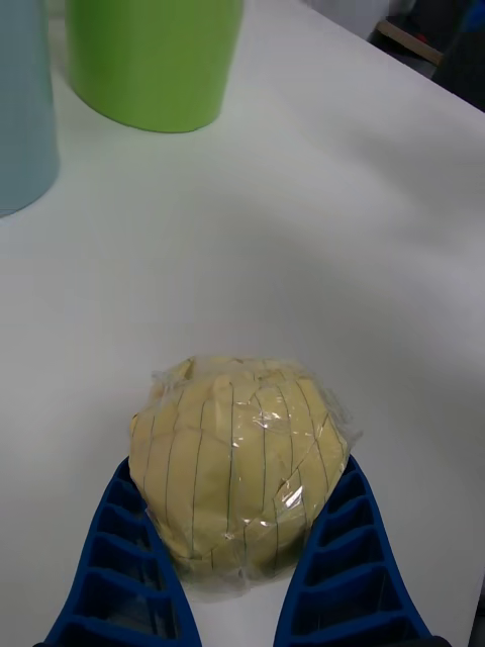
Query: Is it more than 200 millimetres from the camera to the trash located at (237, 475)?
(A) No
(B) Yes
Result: A
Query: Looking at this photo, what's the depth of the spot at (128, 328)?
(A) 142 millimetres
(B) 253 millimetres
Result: B
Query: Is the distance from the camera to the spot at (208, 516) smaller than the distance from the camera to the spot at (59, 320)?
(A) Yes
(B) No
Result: A
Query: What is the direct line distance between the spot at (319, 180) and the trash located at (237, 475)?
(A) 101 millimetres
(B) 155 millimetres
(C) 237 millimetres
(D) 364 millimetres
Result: D
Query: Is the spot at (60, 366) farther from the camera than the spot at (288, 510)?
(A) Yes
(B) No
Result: A
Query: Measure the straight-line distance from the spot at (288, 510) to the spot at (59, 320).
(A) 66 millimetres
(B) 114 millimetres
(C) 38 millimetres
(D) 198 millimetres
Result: D
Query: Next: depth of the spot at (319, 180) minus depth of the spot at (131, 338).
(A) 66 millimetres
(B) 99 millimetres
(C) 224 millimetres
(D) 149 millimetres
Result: D
